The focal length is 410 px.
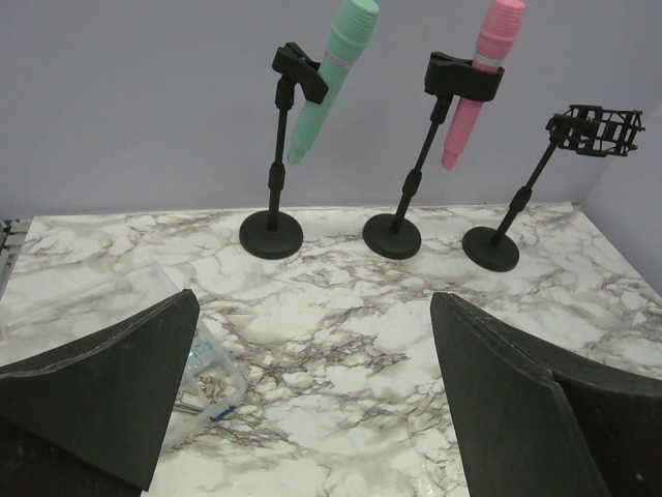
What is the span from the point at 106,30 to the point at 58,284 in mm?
349

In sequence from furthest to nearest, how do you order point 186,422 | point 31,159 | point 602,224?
point 602,224
point 31,159
point 186,422

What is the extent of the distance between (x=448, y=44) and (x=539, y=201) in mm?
482

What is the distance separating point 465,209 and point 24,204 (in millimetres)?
811

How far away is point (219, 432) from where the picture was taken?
0.48 m

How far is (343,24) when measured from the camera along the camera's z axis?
0.43 metres

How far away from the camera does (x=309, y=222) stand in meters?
0.76

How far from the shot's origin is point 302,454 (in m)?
0.47

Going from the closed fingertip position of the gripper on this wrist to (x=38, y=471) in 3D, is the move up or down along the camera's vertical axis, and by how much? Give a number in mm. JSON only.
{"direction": "down", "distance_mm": 19}

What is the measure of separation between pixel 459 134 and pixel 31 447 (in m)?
0.60

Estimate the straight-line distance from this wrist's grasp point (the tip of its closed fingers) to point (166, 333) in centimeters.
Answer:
5.2

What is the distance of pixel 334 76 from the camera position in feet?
1.55

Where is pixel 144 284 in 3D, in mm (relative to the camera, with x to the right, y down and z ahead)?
(-282, 46, 600)

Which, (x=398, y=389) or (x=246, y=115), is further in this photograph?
(x=246, y=115)

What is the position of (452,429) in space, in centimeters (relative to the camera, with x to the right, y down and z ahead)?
(15.5, 22.9, 52.6)

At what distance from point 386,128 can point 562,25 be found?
1.035 ft

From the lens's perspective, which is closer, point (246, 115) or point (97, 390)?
point (97, 390)

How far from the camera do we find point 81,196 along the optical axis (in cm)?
66.0

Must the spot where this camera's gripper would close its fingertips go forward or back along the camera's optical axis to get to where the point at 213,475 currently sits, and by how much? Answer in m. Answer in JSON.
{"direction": "forward", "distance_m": 0.294}

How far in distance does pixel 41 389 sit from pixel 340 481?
0.46 m

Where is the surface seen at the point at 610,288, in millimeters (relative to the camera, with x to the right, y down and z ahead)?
(530, 67, 767)

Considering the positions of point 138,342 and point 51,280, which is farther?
point 51,280

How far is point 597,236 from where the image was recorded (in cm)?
87.9

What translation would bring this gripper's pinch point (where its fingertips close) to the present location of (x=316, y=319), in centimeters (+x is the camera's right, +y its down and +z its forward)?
(-2.0, 8.0, 46.0)

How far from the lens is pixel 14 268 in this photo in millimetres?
582

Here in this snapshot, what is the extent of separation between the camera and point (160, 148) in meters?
0.64

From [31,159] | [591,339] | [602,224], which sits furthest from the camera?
[602,224]
